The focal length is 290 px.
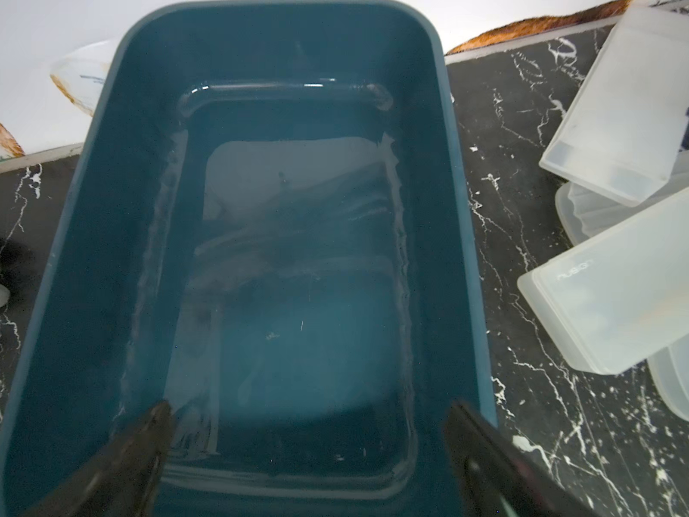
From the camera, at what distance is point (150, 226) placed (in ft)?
0.73

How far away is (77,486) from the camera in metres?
0.06

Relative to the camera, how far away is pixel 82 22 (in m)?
0.21

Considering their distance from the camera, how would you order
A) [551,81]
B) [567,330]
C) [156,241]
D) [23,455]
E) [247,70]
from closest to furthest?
[23,455] < [567,330] < [156,241] < [247,70] < [551,81]

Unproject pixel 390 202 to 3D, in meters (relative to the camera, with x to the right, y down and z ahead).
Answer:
(0.038, -0.047, 0.262)

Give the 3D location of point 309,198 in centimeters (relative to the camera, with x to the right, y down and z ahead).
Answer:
(-3.3, -5.1, 25.7)

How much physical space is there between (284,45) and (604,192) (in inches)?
10.86

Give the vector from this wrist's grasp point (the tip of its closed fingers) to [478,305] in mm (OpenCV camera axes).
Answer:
(82, -25, 71)

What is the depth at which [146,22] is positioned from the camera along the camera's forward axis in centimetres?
20.4

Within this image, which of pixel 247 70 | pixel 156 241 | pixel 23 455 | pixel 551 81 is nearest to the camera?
pixel 23 455

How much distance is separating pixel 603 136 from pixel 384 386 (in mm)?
240

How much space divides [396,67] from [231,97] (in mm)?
158

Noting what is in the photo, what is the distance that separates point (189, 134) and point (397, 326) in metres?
0.24

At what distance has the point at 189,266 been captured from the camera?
0.754 ft

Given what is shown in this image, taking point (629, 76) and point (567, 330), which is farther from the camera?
point (629, 76)

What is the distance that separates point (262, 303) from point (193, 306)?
0.06m

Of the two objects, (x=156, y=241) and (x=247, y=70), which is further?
(x=247, y=70)

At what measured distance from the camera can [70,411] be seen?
0.16 meters

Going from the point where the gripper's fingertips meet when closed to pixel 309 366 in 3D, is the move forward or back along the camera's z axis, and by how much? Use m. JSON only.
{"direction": "forward", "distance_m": 0.121}

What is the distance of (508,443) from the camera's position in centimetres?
8.3

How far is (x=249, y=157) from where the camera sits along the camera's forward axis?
26.4cm

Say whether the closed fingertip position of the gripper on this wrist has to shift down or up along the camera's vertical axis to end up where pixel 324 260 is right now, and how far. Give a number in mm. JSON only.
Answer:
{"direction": "up", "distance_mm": 47}

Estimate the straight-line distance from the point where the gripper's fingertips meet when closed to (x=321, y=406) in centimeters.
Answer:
12.5

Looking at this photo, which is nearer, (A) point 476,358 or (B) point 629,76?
(A) point 476,358

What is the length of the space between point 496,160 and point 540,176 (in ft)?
0.13

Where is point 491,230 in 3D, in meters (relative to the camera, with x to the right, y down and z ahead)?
(0.123, -0.023, 0.262)

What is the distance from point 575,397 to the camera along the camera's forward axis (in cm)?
22.9
